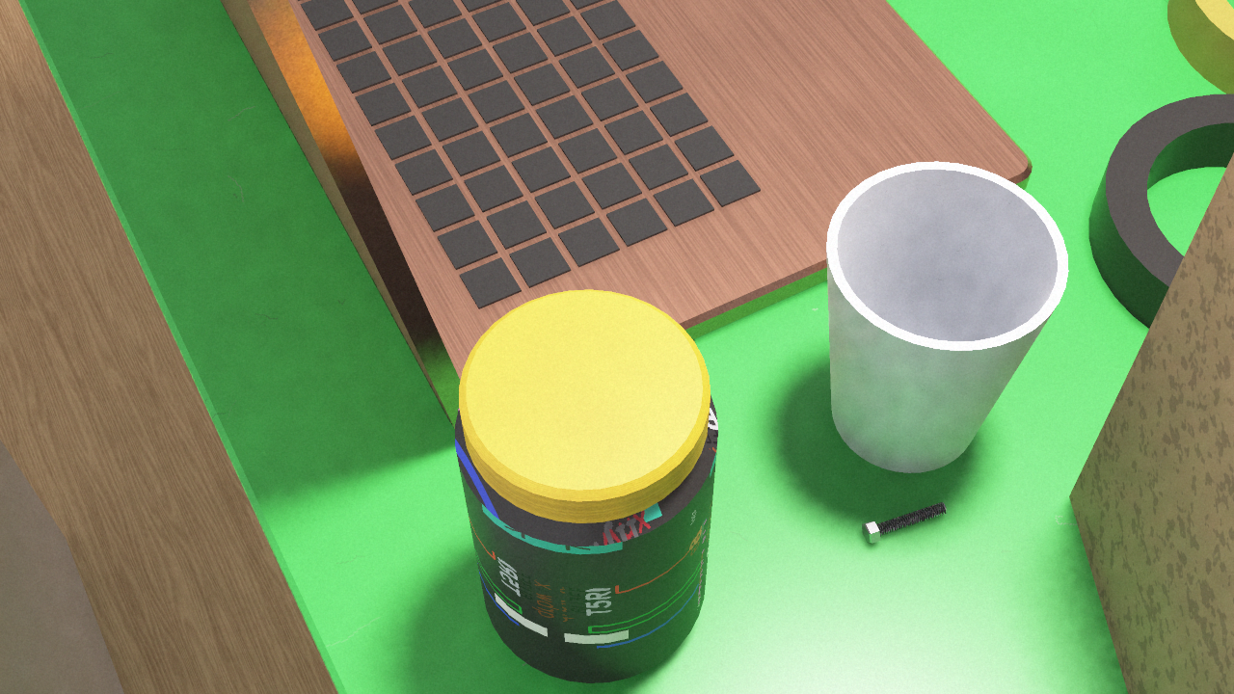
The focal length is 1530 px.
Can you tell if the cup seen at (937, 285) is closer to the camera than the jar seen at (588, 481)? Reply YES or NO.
NO
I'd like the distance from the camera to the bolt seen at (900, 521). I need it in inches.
18.9 in
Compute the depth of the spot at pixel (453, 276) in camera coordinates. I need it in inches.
20.7 in
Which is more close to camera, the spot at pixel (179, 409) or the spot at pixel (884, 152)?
The spot at pixel (884, 152)
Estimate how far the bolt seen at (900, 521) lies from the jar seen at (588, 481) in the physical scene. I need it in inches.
6.0 in
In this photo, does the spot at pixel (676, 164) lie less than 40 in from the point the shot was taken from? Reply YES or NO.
YES
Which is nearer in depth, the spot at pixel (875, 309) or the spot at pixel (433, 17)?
The spot at pixel (875, 309)
